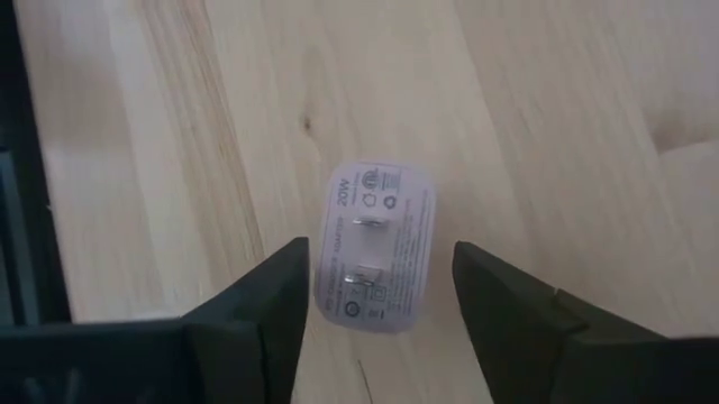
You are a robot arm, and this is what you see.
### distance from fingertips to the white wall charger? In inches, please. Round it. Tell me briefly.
I'd put it at 1 inch.

